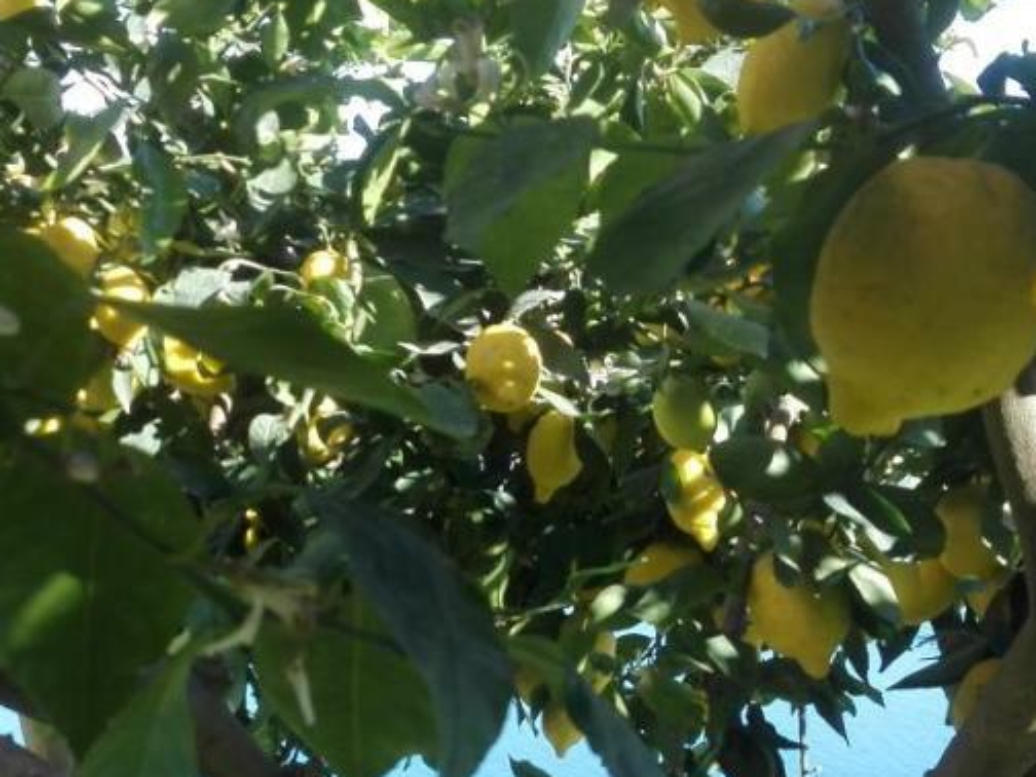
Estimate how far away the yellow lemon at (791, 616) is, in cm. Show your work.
Opposite edges: (748, 582), (845, 639)
Real size ≈ 7.3 cm
Size in pixels = sqrt((845 - 748)^2 + (639 - 582)^2) = 113 px
Focal length ≈ 1770 px
Depth = focal length * real size / size in pixels = 1770 * 7.3 / 113 = 114.3 cm
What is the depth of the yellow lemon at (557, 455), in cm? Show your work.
Opposite edges: (545, 411), (559, 492)
Real size ≈ 5.9 cm
Size in pixels = sqrt((559 - 545)^2 + (492 - 411)^2) = 82 px
Depth = focal length * real size / size in pixels = 1770 * 5.9 / 82 = 127.4 cm
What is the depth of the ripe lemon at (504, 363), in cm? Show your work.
Opposite edges: (504, 322), (504, 414)
Real size ≈ 6.0 cm
Size in pixels = 414 - 322 = 92 px
Depth = focal length * real size / size in pixels = 1770 * 6.0 / 92 = 115.4 cm
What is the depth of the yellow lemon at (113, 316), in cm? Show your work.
Opposite edges: (124, 265), (116, 347)
Real size ≈ 5.2 cm
Size in pixels = sqrt((124 - 116)^2 + (347 - 265)^2) = 82 px
Depth = focal length * real size / size in pixels = 1770 * 5.2 / 82 = 112.2 cm
